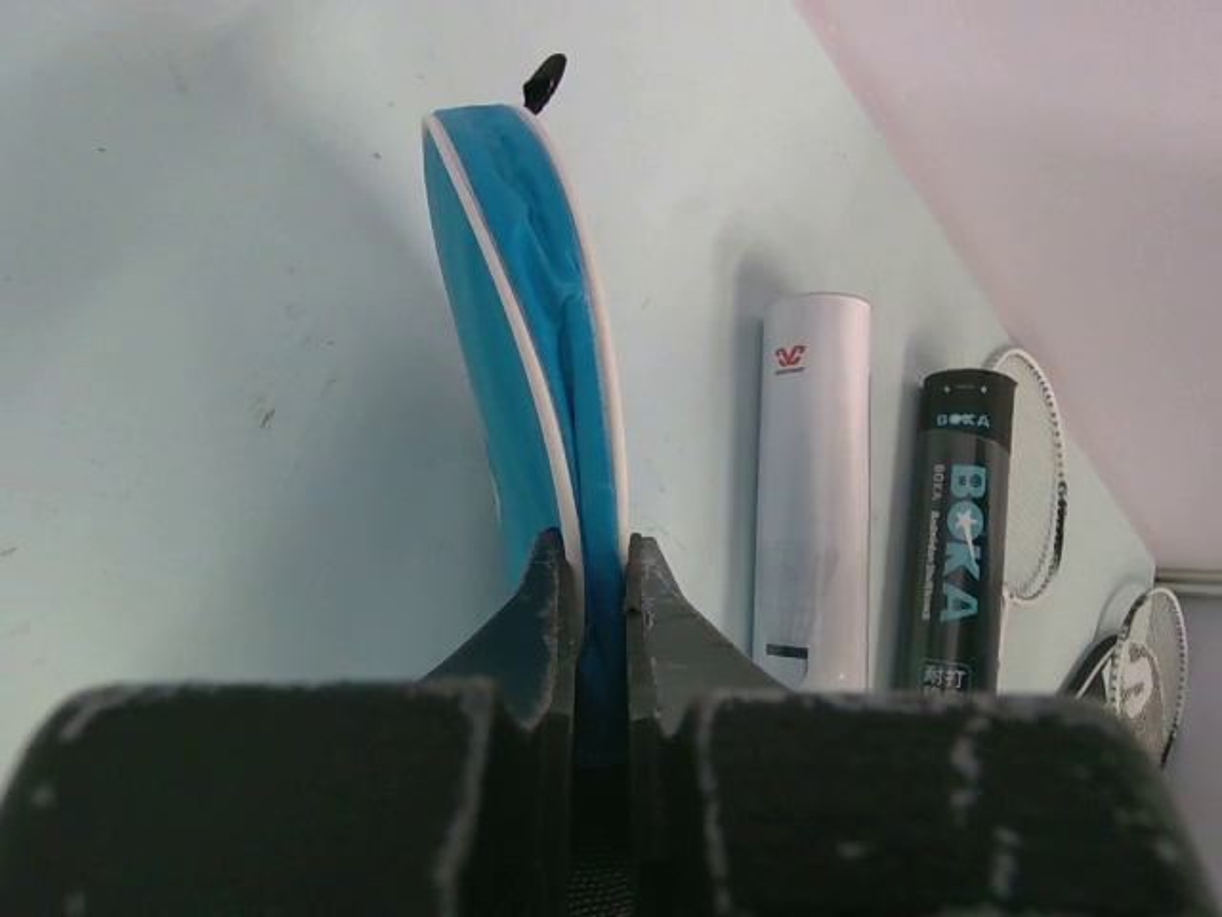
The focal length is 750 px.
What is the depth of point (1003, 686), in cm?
65.2
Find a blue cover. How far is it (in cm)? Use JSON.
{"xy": [506, 230], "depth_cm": 14.8}
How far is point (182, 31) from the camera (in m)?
0.281
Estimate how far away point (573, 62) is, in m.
0.399
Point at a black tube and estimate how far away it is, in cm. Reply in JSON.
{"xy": [961, 463], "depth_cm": 54.0}
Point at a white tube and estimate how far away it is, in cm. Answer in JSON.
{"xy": [812, 511], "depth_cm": 42.5}
